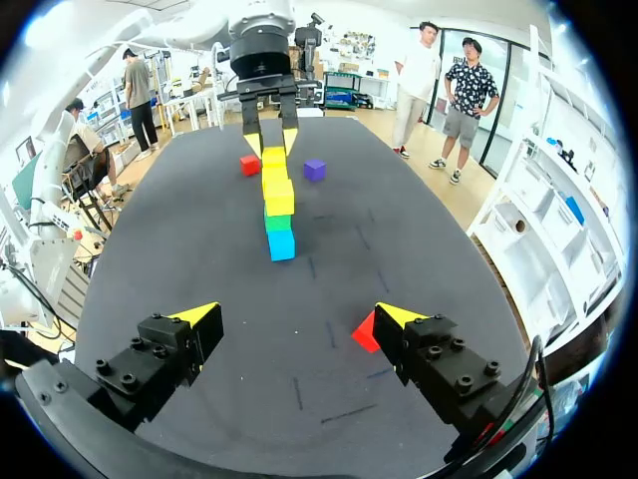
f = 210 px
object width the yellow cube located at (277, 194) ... 3.1 cm
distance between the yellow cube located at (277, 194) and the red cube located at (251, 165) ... 21.7 cm
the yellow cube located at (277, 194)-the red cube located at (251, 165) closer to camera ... The yellow cube
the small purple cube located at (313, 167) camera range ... 37.6 cm
